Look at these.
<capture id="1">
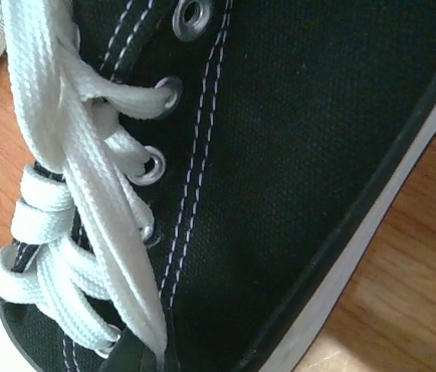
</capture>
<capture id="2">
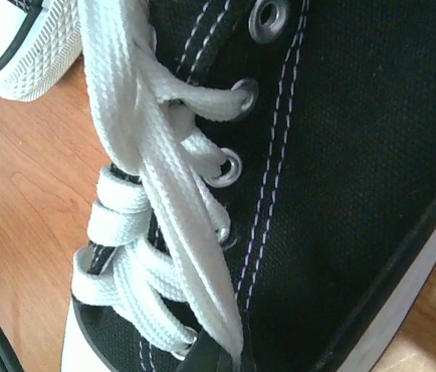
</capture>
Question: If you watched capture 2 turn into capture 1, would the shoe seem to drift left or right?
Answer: left

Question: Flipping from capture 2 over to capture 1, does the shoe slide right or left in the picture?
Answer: left

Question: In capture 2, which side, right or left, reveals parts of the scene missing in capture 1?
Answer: left

